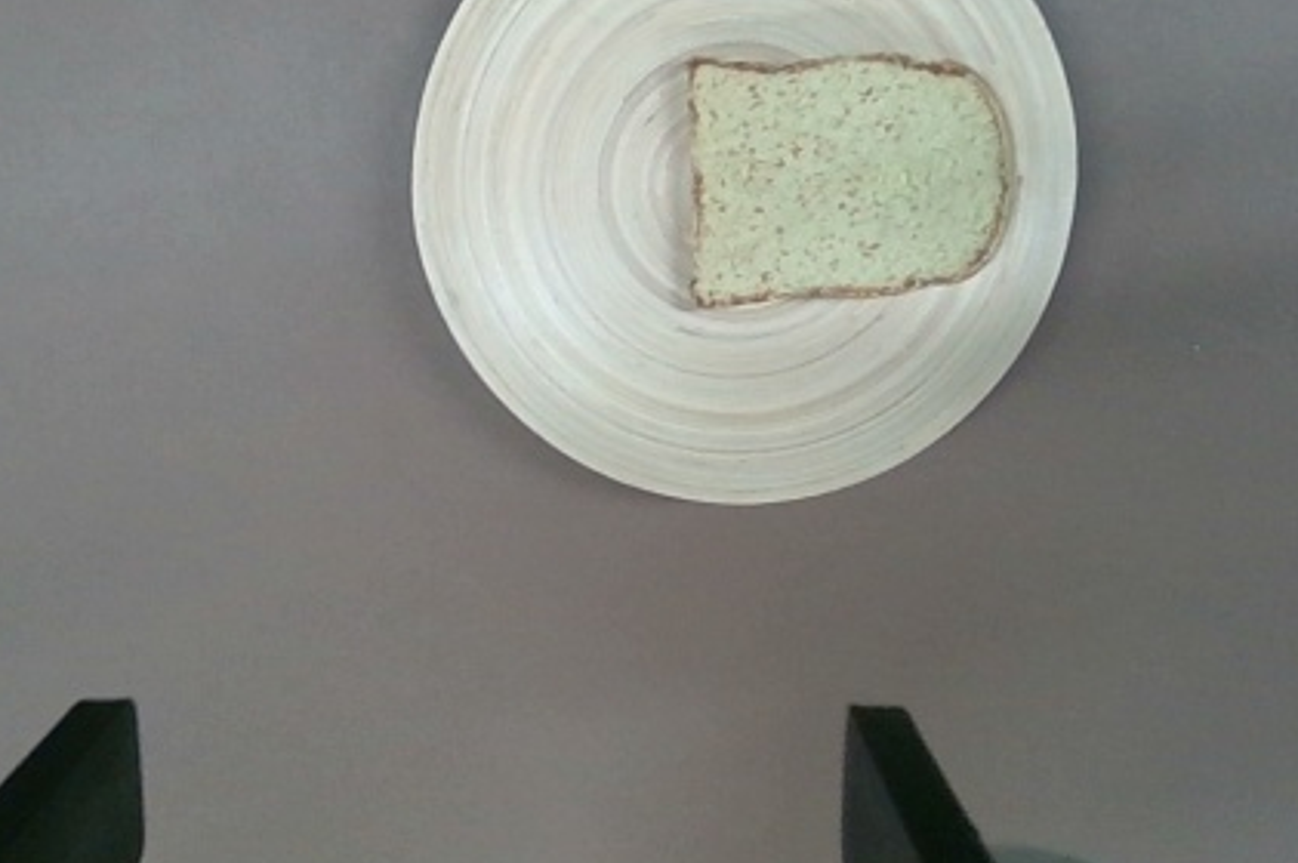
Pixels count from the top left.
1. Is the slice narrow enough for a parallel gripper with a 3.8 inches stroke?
no
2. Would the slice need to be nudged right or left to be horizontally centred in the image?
left
